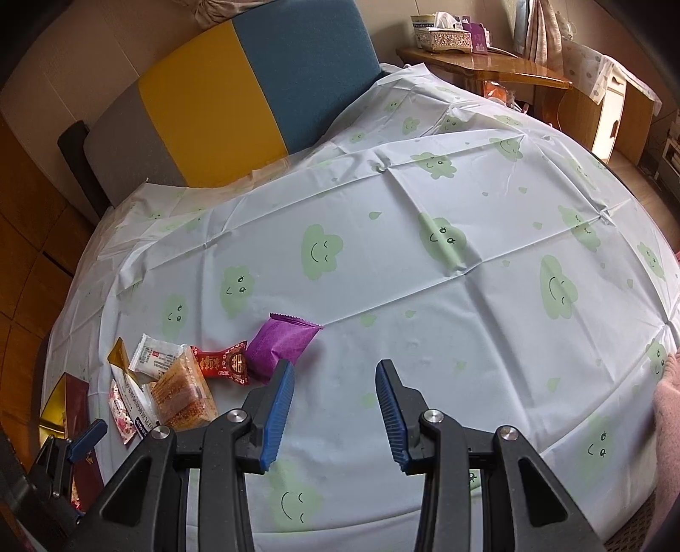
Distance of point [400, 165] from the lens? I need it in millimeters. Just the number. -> 290
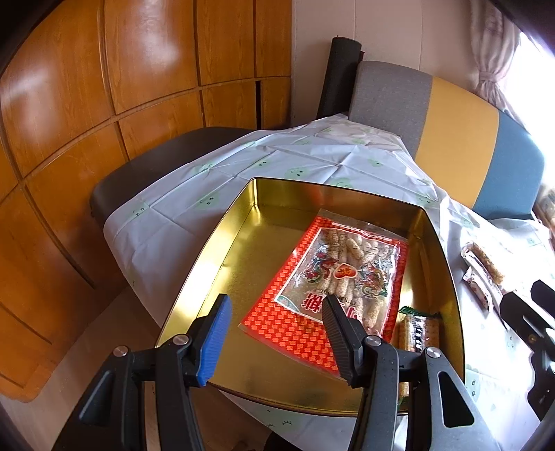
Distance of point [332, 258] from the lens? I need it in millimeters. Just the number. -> 254
